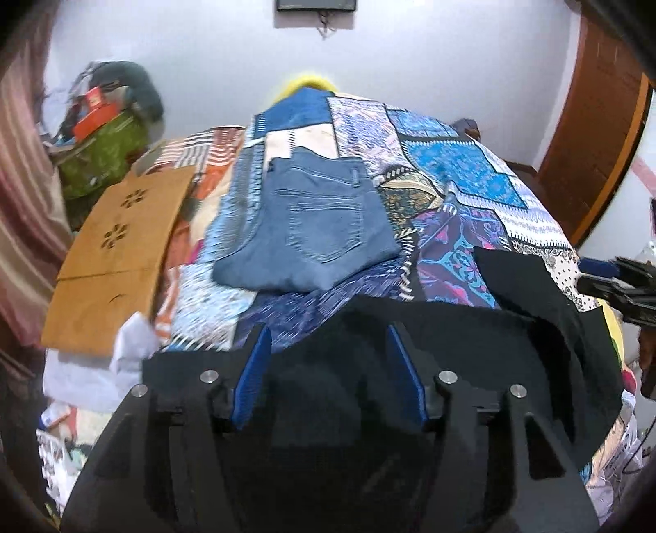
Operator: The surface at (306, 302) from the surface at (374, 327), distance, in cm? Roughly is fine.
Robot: 11 cm.
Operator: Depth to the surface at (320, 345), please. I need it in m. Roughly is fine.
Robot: 0.20 m.
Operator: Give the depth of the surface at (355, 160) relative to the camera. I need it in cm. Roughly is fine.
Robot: 47 cm.
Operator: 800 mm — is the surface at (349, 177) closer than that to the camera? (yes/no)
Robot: Yes.
